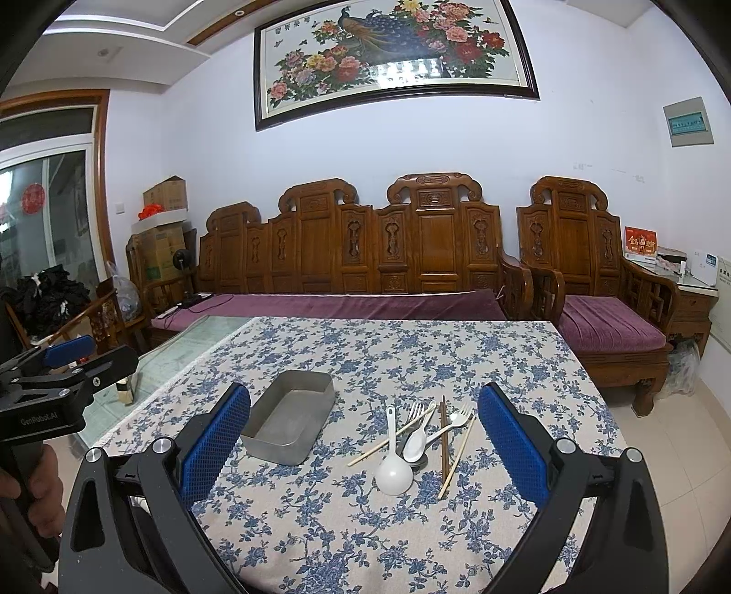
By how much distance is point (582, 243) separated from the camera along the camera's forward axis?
3.863ft

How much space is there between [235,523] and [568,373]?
2.352 feet

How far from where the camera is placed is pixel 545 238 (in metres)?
1.256

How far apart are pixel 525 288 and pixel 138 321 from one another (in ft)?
7.338

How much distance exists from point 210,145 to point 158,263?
3.270 ft

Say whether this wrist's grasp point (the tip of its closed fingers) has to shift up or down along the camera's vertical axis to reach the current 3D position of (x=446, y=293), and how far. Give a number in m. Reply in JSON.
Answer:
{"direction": "up", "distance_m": 0.118}

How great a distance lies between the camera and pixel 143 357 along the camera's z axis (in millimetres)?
783

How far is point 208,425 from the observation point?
0.082m

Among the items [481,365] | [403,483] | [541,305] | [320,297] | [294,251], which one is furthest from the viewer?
[294,251]

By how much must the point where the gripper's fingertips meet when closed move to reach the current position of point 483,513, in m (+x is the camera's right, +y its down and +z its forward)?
(0.159, 0.239, 0.148)

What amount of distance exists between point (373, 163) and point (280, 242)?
0.756 metres

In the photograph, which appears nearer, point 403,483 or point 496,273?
point 403,483

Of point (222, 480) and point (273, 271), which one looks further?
point (273, 271)

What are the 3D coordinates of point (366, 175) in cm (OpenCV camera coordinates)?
(1.2, -76.7, 149.6)

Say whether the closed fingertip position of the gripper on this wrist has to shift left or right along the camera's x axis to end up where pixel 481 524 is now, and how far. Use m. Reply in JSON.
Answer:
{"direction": "right", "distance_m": 0.152}

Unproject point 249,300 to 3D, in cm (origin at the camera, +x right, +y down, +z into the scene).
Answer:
(-71.9, -5.1, 167.1)

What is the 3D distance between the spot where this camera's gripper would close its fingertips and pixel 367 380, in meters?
0.502

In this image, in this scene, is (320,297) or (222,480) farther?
(320,297)

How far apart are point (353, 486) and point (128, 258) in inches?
93.95

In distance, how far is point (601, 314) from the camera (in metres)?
0.930

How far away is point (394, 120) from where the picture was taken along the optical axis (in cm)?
133.8

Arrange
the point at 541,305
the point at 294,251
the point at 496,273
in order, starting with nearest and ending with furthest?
the point at 541,305 < the point at 496,273 < the point at 294,251

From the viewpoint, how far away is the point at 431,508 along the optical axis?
303 millimetres

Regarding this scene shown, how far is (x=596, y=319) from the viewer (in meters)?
0.892

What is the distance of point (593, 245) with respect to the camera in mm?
1148

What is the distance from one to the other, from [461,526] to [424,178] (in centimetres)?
151.2

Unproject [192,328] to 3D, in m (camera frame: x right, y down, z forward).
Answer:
(-0.709, 0.082, 1.005)
